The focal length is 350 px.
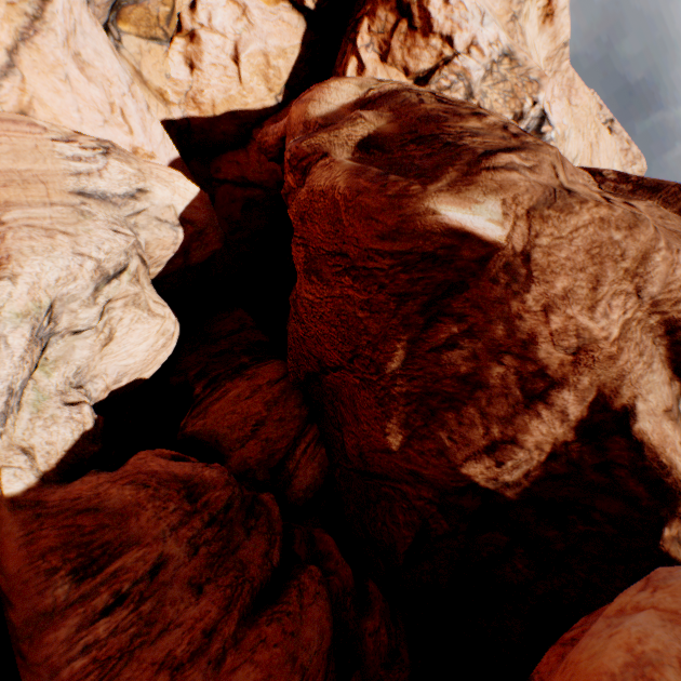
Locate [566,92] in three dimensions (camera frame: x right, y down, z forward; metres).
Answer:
(23.20, -25.35, 35.06)

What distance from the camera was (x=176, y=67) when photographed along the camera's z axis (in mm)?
21261

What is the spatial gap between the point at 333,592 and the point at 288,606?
1997 millimetres

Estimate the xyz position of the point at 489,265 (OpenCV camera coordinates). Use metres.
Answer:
(3.24, -1.63, 7.48)

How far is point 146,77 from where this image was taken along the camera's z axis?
20309mm

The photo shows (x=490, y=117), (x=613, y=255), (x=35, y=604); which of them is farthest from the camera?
(x=490, y=117)

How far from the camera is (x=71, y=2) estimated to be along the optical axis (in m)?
11.2

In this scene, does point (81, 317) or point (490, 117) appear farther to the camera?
point (490, 117)

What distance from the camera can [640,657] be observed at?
4011 millimetres

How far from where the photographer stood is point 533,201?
7.68 meters

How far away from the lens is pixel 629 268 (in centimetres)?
757

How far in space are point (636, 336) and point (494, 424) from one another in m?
3.58

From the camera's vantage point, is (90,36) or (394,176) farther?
(90,36)

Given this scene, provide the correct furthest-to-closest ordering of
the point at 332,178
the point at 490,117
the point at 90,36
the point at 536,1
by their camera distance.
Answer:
the point at 536,1
the point at 90,36
the point at 490,117
the point at 332,178

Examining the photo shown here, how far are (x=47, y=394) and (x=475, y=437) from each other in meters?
9.70

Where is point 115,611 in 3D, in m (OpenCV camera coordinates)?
(-3.45, 4.15, 5.35)

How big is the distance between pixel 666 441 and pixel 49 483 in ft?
40.6

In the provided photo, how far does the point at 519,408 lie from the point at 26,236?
1114cm

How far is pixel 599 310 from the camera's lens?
7.32m

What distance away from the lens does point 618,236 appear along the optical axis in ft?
24.9

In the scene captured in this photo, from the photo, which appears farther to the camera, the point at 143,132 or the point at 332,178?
the point at 143,132

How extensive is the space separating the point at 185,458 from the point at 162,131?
13.6 metres

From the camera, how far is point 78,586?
5.36 m
